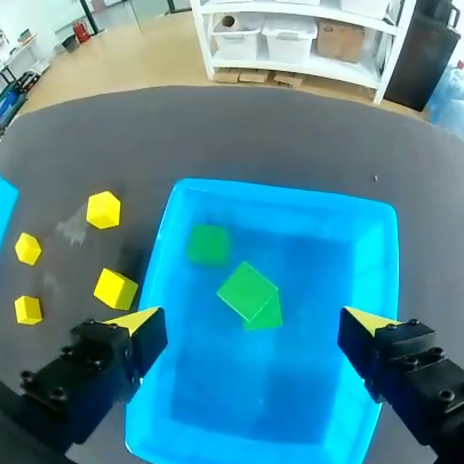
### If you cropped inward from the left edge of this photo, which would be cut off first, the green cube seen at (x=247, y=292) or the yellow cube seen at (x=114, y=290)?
The yellow cube.

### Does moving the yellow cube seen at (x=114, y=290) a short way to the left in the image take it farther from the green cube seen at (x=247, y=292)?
Yes.

